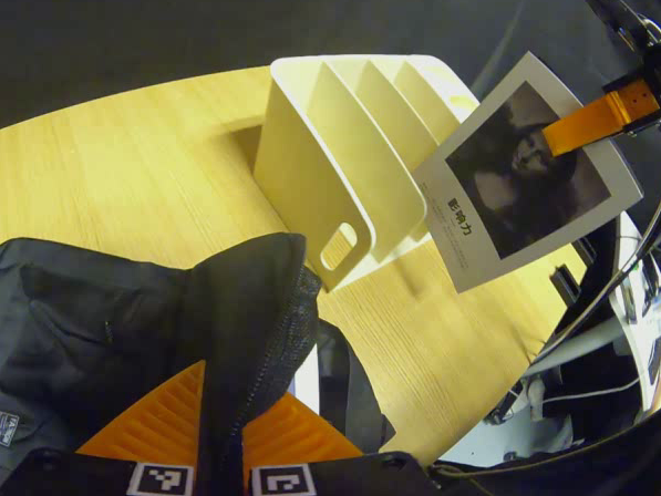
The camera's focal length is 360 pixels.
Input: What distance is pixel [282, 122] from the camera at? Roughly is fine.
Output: Roughly 37 cm
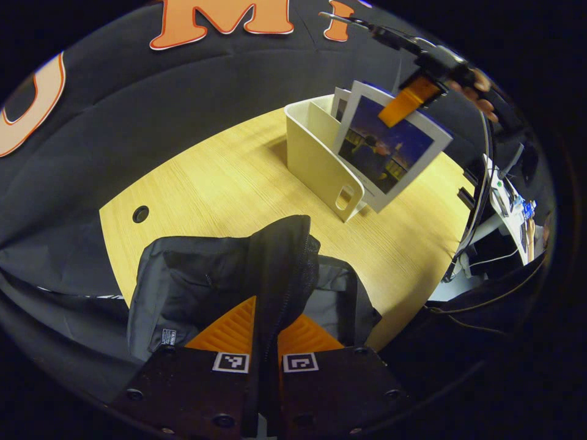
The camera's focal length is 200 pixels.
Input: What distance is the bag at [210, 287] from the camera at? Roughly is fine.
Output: Roughly 29 cm
